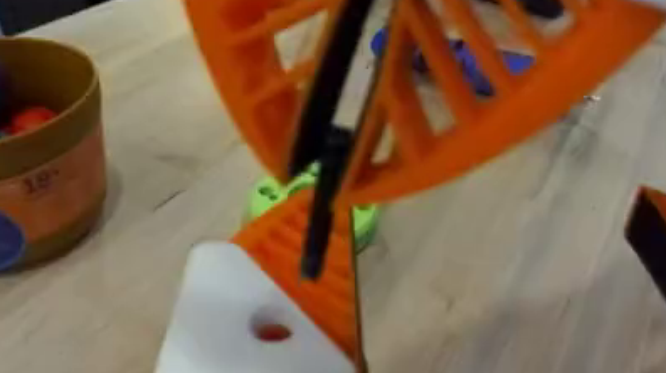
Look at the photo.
Measure the point at (x=280, y=271) to the point at (x=428, y=328), straight line.
A) 0.253 meters
B) 0.143 meters
A
Measure the point at (x=206, y=126) to the point at (x=500, y=229), straight line.
A) 0.259 meters
B) 0.128 meters
C) 0.063 meters
D) 0.526 meters
A
Measure the point at (x=209, y=343) to the point at (x=330, y=207), straight line.
A) 0.028 meters
B) 0.056 meters
C) 0.020 meters
D) 0.040 meters
D
I'd like the distance from the camera to the point at (x=202, y=12).
A) 0.060 meters
B) 0.120 meters
B
The point at (x=206, y=126): less than 1.3 meters from camera?
A) Yes
B) No
A
The point at (x=280, y=271) — depth?
A) 0.341 meters
B) 0.210 meters
C) 0.129 meters
D) 0.554 meters
C
With the point at (x=209, y=343) as zero, what's the depth of the point at (x=330, y=207)?
A) 0.013 meters
B) 0.025 meters
B
How far from the camera would you say the point at (x=428, y=328) is?
A) 0.216 meters
B) 0.128 meters
C) 0.364 meters
D) 0.076 meters
C
